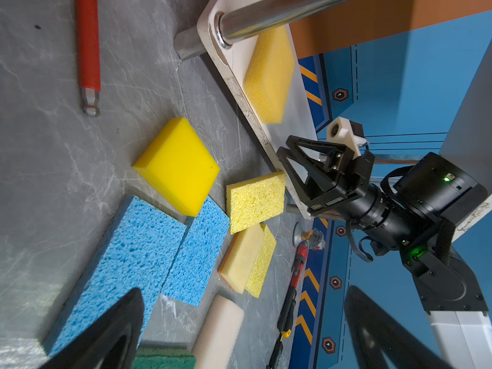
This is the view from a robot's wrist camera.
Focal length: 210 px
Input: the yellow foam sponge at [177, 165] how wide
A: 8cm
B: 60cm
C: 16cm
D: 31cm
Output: A: 8cm
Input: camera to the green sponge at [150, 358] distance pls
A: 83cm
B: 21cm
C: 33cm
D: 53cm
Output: B: 21cm
